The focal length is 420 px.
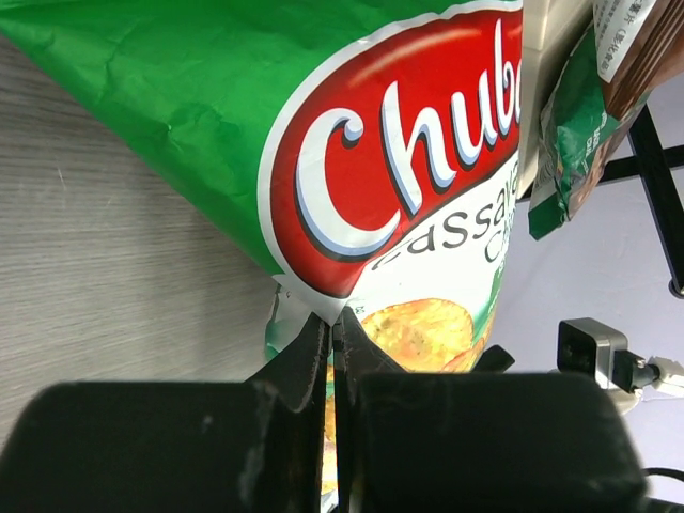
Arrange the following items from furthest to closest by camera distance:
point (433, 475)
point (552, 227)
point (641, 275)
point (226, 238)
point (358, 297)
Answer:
point (641, 275)
point (552, 227)
point (226, 238)
point (358, 297)
point (433, 475)

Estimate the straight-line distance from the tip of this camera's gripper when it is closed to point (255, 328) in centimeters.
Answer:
13.1

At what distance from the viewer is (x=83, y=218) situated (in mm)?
140

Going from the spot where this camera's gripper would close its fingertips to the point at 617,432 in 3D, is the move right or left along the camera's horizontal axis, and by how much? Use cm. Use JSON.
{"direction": "right", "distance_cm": 2.5}

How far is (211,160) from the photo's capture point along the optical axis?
102mm

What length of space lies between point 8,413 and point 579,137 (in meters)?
0.346

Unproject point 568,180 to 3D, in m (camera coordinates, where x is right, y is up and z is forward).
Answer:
(0.178, 0.062, 0.329)

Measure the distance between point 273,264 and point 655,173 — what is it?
0.517 metres

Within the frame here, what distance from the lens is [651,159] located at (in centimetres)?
47.3

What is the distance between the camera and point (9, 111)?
0.108 m

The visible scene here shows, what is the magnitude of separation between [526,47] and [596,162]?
0.436ft

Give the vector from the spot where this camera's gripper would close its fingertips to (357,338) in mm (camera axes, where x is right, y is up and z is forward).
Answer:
(7, -2, -42)

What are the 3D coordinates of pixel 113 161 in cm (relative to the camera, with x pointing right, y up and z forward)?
(-7.5, 3.2, 13.7)

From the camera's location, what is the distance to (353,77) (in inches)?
4.23

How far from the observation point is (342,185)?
11.5cm

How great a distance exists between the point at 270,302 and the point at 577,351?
0.702 ft

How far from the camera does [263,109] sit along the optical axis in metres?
0.102

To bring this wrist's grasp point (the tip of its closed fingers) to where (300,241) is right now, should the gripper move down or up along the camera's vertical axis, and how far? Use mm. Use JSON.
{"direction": "up", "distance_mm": 23}

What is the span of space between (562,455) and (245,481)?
2.3 centimetres

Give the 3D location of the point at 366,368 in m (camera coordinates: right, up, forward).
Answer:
(0.005, -0.023, 0.088)

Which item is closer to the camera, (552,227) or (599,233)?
(552,227)

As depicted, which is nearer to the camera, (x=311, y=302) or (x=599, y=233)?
(x=311, y=302)

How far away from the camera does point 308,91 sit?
4.10 inches

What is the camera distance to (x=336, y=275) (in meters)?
0.124

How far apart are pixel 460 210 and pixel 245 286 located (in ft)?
0.437

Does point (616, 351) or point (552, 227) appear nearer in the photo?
point (616, 351)

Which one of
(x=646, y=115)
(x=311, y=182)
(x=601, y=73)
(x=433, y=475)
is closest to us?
(x=433, y=475)
